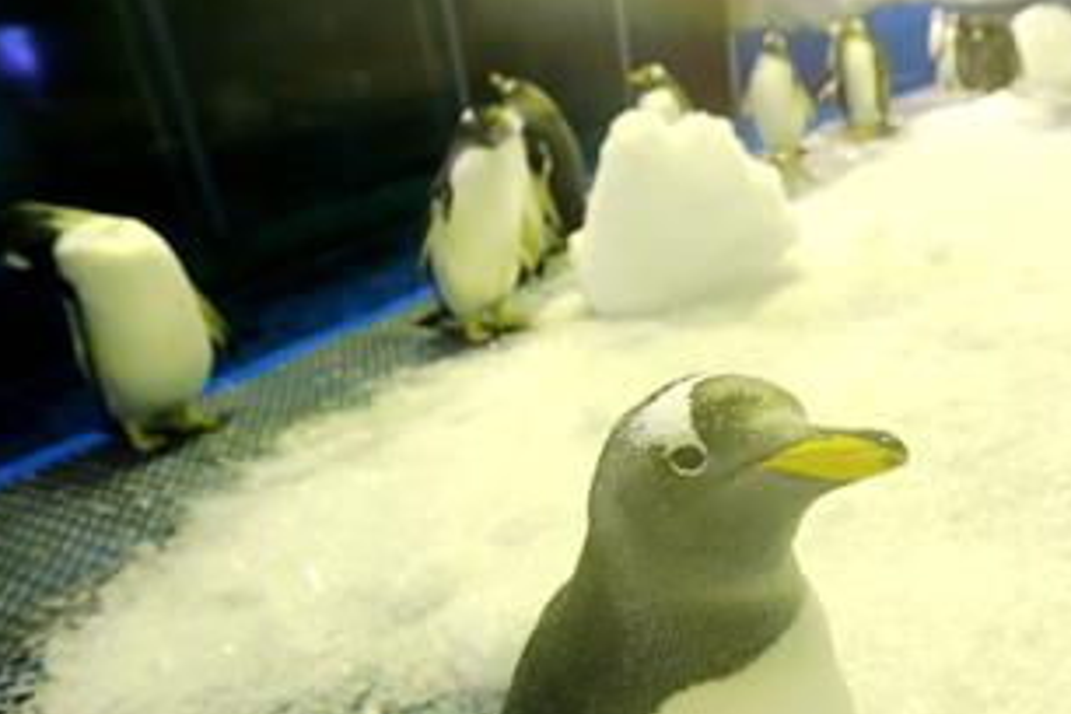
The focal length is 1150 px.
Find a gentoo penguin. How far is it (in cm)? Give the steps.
Pixel: (124, 316)
Opposite edges: (43, 204), (204, 428)
Size in the image = sqrt((204 - 43)^2 + (428 - 204)^2) = 276 px
Physical size: about 51.0 cm
Distance = focal length * physical size / size in the image = 1150 * 51.0 / 276 = 212.5 cm
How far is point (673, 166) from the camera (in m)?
2.607
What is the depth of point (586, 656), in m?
0.695
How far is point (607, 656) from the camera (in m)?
0.687
